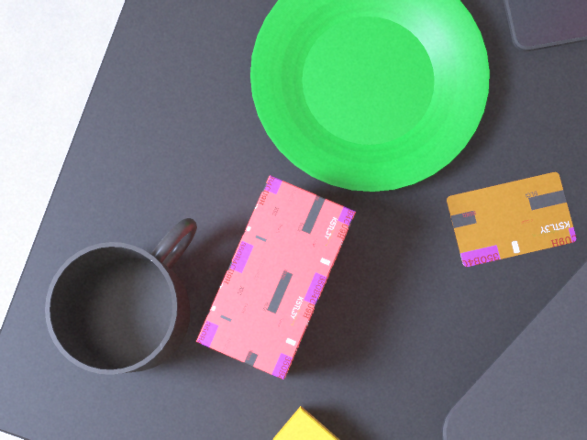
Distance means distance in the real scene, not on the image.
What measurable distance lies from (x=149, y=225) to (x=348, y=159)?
6.10 inches

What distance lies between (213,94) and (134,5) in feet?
0.306

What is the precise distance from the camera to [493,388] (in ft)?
2.300

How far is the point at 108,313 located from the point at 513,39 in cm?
36.4

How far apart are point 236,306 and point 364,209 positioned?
0.459ft

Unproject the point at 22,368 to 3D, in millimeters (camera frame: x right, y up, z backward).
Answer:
(-197, -108, -715)

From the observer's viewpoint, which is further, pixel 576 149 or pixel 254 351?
pixel 576 149

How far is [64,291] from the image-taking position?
0.674 metres

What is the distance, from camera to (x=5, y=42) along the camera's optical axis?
4.553 feet

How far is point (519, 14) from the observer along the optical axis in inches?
29.15

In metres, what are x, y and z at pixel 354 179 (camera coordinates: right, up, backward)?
(0.044, 0.030, -0.714)

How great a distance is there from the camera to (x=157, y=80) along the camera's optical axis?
74.3 cm

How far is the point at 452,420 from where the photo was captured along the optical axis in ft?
2.291

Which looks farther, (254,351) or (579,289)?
(579,289)

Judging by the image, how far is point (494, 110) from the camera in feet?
2.424

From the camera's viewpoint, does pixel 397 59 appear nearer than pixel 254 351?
No

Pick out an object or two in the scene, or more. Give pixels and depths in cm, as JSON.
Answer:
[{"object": "mug", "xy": [121, 304], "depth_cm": 71.6}, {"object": "card", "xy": [511, 219], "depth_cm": 72.7}]

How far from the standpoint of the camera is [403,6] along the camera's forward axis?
740 millimetres
